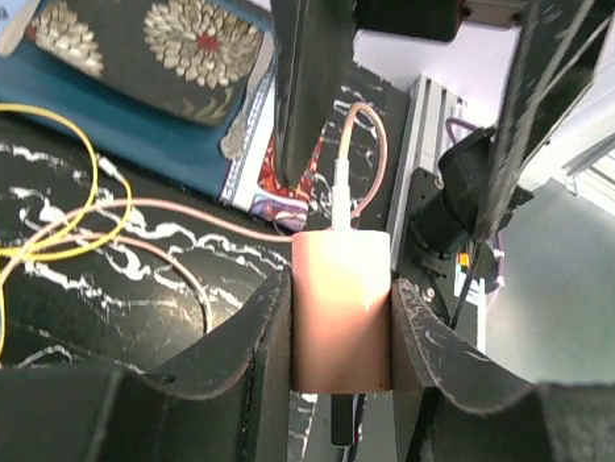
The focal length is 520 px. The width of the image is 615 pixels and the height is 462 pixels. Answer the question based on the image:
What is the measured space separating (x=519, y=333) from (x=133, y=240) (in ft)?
1.40

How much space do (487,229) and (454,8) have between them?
8.3 centimetres

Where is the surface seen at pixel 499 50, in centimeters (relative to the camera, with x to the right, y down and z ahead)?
(28.4, -26.7, 73.2)

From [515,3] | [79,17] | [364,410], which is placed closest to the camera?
[515,3]

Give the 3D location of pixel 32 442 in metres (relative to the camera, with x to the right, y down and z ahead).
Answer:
(-0.017, 0.013, 0.033)

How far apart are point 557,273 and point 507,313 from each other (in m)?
0.14

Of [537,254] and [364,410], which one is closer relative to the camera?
[364,410]

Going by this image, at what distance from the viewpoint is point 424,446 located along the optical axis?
77 mm

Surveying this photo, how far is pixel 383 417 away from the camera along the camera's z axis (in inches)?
17.58

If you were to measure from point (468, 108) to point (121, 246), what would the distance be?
581 millimetres

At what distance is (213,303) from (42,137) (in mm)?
206

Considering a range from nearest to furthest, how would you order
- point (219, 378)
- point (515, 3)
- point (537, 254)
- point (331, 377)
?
point (219, 378)
point (331, 377)
point (515, 3)
point (537, 254)

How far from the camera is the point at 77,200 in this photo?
1.443 feet

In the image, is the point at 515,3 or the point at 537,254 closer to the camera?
the point at 515,3

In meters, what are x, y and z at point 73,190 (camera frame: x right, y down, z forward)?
(-0.194, -0.034, 0.444)

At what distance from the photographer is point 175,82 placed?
0.54 metres

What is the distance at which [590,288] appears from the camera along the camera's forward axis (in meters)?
0.68

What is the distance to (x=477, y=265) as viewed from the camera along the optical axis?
1.970ft

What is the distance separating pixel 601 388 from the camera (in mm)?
33

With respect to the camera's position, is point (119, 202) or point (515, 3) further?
point (119, 202)

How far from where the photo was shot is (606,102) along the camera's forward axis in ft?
1.31

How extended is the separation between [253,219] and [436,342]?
0.42 metres

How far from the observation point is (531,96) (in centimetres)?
12.9
